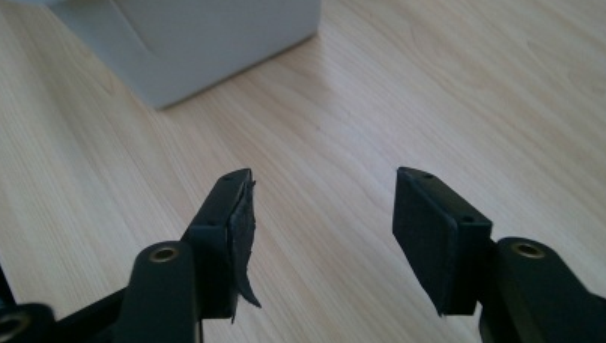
Camera-to-surface at column 378, row 74 range?
A. 259 millimetres
B. 516 millimetres
A
Let me know the depth of the surface at column 130, row 33.
A. 129 millimetres
B. 184 millimetres
B
distance camera the surface at column 484, row 57
A. 382 millimetres
B. 261 millimetres
C. 560 millimetres
B
